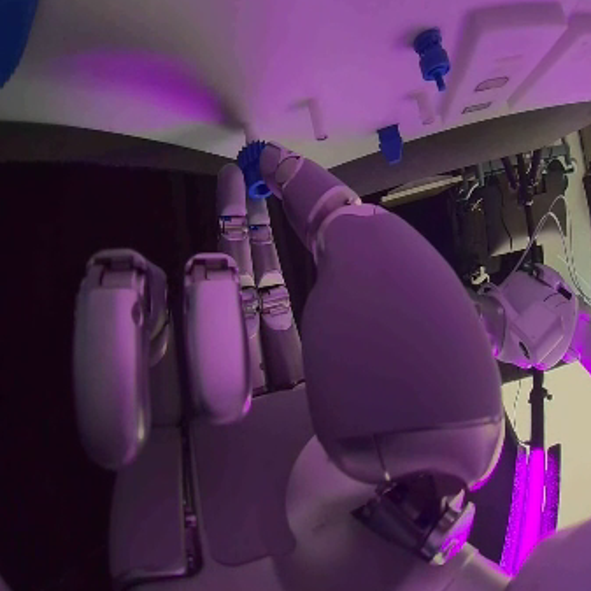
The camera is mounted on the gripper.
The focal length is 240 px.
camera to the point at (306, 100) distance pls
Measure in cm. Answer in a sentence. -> Looking through the camera, the point at (306, 100) is about 10.8 centimeters away.
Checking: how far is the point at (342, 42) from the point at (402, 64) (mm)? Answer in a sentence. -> In the real scene, the point at (342, 42) and the point at (402, 64) are separated by 41 millimeters, point to point.
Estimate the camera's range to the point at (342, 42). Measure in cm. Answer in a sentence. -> Measured from the camera, the point at (342, 42) is 6.9 centimeters away.
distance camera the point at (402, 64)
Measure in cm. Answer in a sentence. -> The point at (402, 64) appears at a camera distance of 8.6 centimeters.
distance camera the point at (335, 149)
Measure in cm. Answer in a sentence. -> From where the picture was taken, the point at (335, 149) is about 20.0 centimeters away.
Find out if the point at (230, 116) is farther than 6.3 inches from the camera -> No.
